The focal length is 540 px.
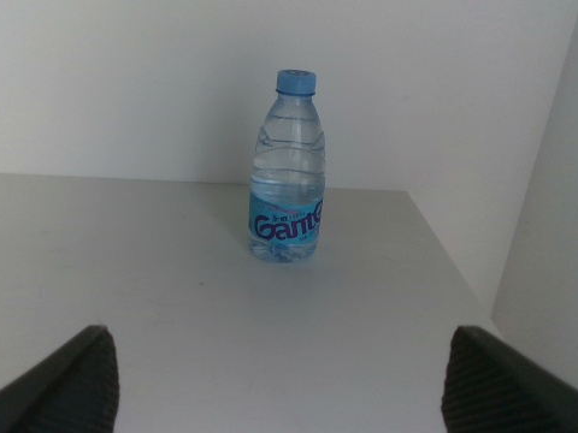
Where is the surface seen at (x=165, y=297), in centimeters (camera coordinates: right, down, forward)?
(-10.1, 6.7, 44.1)

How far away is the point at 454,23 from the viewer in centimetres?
60.8

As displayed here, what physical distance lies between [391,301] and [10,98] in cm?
45.7

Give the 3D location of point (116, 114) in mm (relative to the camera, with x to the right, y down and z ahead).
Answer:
(-196, -115, 608)

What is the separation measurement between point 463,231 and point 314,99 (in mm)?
275

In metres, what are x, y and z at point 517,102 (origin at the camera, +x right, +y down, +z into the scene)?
(0.267, -0.134, 0.660)

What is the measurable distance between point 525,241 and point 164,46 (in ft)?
1.66

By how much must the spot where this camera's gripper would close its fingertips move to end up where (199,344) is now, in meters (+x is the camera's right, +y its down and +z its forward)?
(-0.065, 0.062, 0.275)

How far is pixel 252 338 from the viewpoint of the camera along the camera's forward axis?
0.41 m

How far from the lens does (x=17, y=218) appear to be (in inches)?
20.83

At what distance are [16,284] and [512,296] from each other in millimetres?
609

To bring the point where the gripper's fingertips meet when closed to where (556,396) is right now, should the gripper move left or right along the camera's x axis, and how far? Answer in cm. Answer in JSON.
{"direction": "right", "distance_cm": 4.2}

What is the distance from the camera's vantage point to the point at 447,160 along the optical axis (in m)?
0.68

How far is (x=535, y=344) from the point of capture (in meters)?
0.69

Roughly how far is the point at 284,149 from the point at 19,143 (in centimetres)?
33.6

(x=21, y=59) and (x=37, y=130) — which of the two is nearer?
(x=21, y=59)

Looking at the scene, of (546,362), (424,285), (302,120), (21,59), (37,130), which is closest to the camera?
(302,120)

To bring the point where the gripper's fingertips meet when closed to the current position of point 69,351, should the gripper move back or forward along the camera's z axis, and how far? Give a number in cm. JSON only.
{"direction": "back", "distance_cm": 2.1}

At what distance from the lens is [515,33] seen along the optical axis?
622 mm

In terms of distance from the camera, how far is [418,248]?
572 mm

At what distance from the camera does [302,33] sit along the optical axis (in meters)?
0.59

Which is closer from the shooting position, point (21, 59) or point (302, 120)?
point (302, 120)

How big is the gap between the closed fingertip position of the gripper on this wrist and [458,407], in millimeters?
36

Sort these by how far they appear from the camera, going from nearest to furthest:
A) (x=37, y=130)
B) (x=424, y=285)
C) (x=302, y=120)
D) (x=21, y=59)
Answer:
(x=302, y=120) → (x=424, y=285) → (x=21, y=59) → (x=37, y=130)

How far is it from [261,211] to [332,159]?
0.21 metres

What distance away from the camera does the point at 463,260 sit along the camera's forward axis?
760mm

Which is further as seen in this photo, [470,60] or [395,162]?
[395,162]
